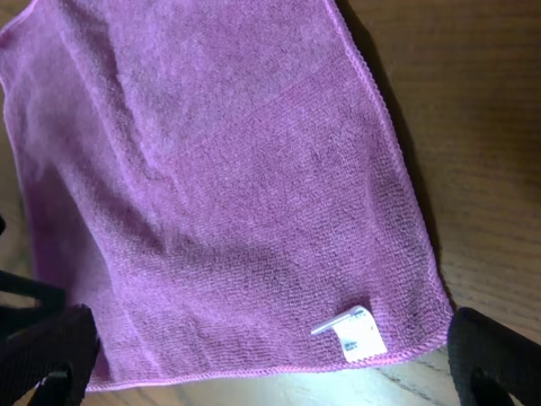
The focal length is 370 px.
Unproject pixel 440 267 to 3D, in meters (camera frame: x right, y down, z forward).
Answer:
(0.070, 0.027, 0.151)

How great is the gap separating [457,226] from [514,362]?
8.4 centimetres

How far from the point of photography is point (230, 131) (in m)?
0.200

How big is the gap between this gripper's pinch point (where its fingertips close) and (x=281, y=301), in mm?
92

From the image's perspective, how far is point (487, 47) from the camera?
0.140 metres

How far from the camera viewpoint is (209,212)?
0.686 ft

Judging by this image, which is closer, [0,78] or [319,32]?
[319,32]

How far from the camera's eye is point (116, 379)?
24.4cm

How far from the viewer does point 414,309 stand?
15.2 centimetres

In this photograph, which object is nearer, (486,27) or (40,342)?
(40,342)

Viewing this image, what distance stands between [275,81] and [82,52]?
167 millimetres

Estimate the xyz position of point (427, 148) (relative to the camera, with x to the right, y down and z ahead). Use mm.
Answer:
(65, -23, 151)

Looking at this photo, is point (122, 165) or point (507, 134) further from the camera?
point (122, 165)

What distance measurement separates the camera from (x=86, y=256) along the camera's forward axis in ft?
0.874

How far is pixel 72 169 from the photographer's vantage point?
0.274 m

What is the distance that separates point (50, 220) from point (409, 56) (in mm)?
282

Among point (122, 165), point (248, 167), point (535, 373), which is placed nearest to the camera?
point (535, 373)

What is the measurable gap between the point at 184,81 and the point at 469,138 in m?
0.158

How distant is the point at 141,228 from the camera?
0.235 metres

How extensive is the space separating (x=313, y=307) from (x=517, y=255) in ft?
0.288

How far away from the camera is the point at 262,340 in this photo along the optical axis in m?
0.193

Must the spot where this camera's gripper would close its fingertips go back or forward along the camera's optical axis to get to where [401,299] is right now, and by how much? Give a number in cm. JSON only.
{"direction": "forward", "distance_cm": 5.9}

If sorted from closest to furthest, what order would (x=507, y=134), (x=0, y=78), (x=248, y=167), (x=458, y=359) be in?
1. (x=458, y=359)
2. (x=507, y=134)
3. (x=248, y=167)
4. (x=0, y=78)

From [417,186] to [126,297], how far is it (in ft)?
0.625

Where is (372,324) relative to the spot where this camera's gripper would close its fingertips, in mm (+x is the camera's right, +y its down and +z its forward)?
(46, 19, 67)

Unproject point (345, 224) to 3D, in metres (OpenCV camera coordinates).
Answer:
(0.035, 0.010, 0.170)

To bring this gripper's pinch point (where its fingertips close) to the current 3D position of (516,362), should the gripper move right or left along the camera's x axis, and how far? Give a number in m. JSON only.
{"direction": "right", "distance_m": 0.048}
